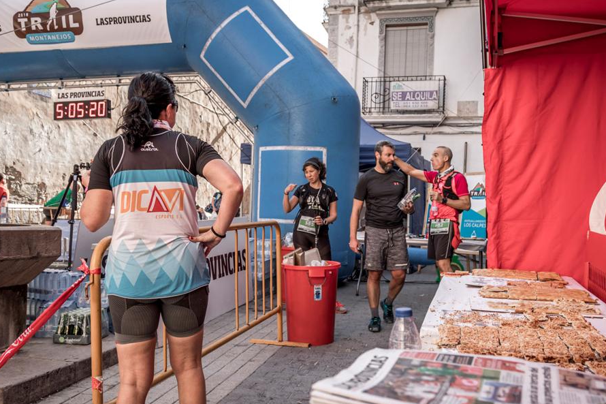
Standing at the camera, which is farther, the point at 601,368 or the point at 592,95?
the point at 592,95

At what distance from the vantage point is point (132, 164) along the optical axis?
2989 millimetres

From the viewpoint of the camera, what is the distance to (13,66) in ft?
42.2

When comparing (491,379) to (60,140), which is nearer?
(491,379)

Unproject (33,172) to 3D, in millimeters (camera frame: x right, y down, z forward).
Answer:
(-9406, -1021, 19773)

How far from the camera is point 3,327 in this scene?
201 inches

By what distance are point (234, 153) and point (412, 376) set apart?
30.1 m

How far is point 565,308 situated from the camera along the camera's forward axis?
287 centimetres

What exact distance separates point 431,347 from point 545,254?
365 cm

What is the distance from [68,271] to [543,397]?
688cm

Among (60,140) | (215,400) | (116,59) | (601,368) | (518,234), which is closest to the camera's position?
(601,368)

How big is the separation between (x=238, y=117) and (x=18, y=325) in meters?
7.03

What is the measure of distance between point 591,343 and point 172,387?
3.67 meters

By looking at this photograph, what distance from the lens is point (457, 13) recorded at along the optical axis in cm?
2259

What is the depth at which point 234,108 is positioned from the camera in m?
11.2

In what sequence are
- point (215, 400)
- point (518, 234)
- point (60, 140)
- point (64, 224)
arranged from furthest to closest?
point (60, 140) > point (64, 224) > point (518, 234) > point (215, 400)

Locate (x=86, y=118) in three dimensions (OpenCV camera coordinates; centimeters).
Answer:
(-473, -182, 1243)

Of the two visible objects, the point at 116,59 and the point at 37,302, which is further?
the point at 116,59

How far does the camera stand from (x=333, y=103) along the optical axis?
10205 millimetres

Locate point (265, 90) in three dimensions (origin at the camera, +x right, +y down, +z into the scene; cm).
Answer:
(-69, -206, 1033)

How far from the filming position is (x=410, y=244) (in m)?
11.5

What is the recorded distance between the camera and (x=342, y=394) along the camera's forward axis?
1.06 meters

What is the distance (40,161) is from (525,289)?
1991 centimetres
